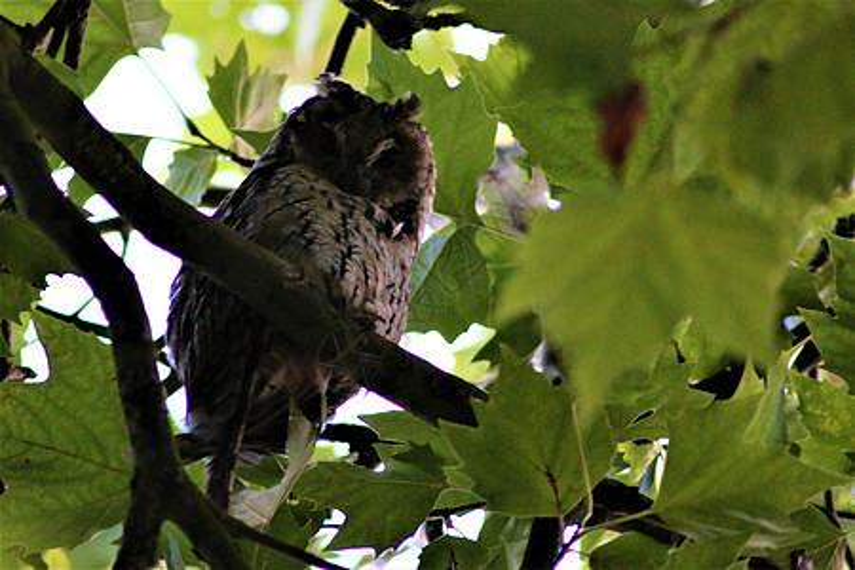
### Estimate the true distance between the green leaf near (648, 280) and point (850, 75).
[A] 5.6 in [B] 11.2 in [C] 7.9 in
[A]

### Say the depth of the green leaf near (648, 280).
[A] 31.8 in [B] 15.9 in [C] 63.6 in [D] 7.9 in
[A]

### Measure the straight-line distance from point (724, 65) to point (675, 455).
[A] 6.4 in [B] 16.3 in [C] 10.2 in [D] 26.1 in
[B]

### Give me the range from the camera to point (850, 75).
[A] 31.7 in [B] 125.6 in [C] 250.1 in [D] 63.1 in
[A]

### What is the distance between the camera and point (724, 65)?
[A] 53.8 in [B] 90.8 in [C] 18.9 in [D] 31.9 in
[D]

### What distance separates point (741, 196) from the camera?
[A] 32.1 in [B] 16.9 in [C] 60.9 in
[A]

